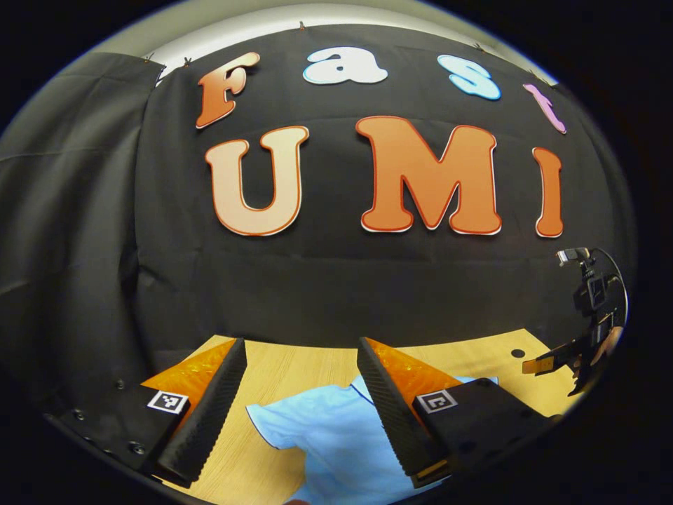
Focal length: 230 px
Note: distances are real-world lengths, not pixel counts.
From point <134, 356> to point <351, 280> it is 75.8 cm.
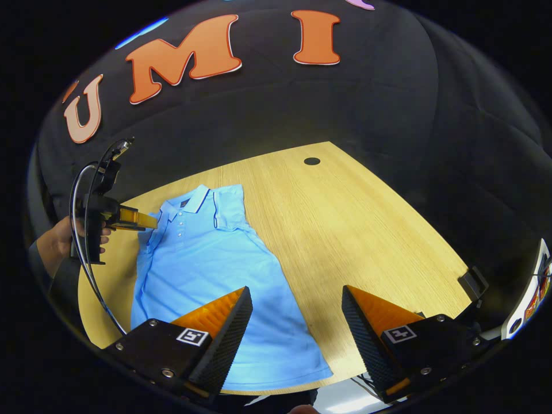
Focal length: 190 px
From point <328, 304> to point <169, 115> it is 65.4 cm.
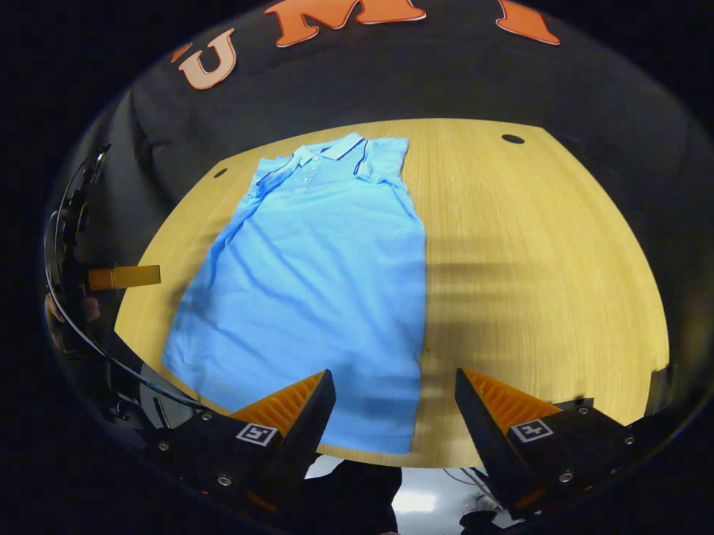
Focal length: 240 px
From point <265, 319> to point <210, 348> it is 9.6 cm.
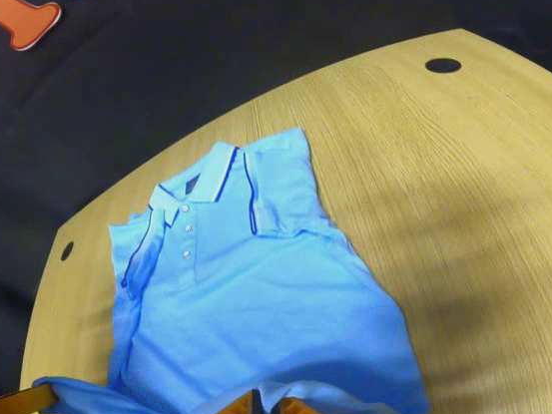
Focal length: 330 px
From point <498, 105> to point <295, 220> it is 28.0 cm.
